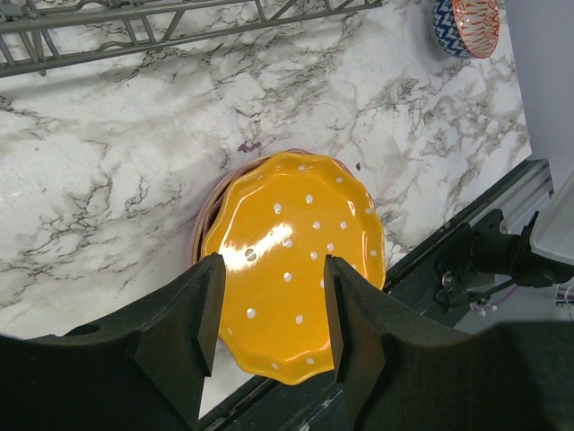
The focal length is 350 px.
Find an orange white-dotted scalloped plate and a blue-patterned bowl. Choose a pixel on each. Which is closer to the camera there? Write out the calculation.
Orange white-dotted scalloped plate: pixel (298, 210), depth ≈ 31.5 cm
Blue-patterned bowl: pixel (467, 24), depth ≈ 51.0 cm
Comparison: 31.5 < 51.0
Answer: orange white-dotted scalloped plate
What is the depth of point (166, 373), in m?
0.078
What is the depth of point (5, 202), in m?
0.239
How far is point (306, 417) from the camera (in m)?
0.386
